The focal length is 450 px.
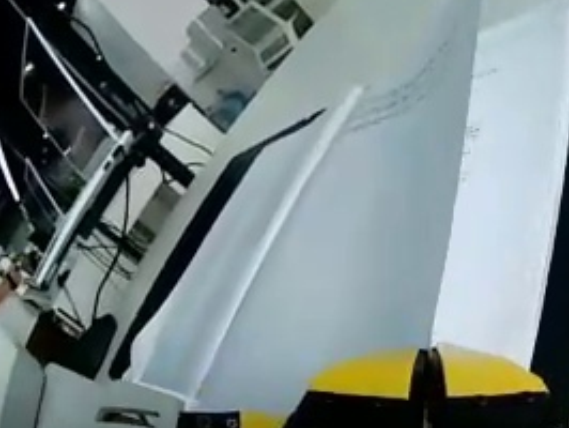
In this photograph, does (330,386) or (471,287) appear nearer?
(330,386)

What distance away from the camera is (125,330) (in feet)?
1.69

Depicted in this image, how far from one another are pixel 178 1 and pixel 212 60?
3.540 ft

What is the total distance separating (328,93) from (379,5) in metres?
0.22

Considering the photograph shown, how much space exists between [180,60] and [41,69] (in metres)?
3.91

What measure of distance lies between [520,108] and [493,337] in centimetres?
11.1

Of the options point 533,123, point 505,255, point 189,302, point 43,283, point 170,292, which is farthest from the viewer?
point 43,283

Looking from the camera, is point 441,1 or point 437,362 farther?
point 441,1

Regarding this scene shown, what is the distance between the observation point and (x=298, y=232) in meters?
0.27

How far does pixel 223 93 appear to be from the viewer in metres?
4.26

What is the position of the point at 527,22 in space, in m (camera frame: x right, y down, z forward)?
(0.140, -0.114, 0.221)

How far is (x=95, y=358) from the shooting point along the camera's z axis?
53.1 centimetres

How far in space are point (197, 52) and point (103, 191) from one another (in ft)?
12.23

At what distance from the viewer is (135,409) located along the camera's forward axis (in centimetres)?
14.0

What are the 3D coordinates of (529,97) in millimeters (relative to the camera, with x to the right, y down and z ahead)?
(109, -52, 177)

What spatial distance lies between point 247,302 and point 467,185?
14.9 cm

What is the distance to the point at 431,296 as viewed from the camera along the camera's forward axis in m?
0.15

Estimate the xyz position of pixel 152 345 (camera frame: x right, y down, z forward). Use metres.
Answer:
(-0.123, 0.117, 0.384)

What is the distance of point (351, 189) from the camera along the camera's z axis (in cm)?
24.9

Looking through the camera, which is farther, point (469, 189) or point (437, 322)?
point (469, 189)

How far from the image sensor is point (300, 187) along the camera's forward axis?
31.2cm

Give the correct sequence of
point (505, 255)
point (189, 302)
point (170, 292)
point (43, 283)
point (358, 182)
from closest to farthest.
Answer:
point (505, 255)
point (358, 182)
point (189, 302)
point (170, 292)
point (43, 283)

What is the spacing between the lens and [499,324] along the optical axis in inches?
4.81
